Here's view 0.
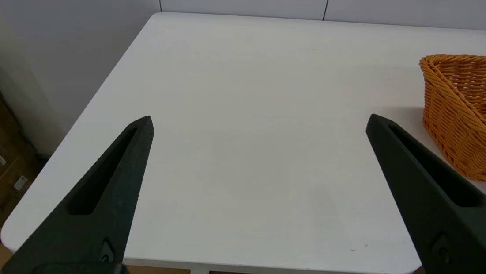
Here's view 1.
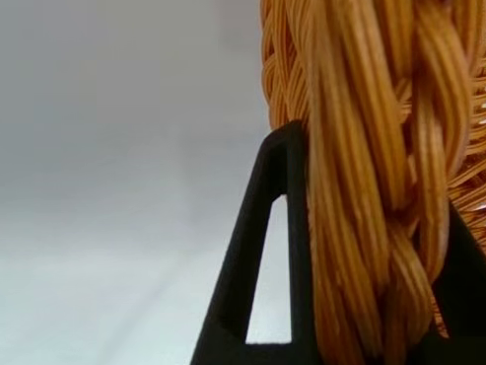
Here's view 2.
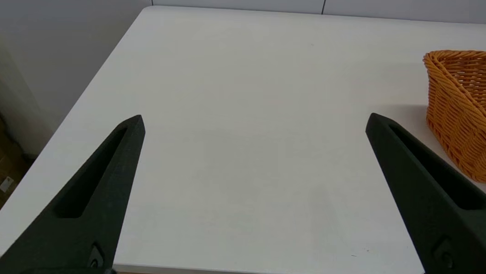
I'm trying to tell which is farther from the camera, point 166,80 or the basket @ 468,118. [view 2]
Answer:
point 166,80
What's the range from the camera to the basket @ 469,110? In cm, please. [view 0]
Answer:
approximately 31 centimeters
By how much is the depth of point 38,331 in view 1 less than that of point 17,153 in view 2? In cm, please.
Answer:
89 centimeters
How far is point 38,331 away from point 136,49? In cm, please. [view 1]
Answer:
approximately 12 centimeters
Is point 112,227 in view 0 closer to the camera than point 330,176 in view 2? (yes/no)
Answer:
yes
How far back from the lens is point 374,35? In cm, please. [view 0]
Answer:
approximately 66 centimeters
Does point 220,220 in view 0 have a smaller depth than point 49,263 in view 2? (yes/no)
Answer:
no
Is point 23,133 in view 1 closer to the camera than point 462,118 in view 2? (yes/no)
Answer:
yes
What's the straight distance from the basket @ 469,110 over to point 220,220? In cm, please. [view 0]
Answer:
approximately 30 centimeters
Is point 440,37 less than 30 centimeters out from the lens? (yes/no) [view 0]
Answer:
no
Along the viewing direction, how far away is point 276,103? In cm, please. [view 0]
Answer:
approximately 45 centimeters
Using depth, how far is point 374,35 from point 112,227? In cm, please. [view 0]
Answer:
approximately 72 centimeters
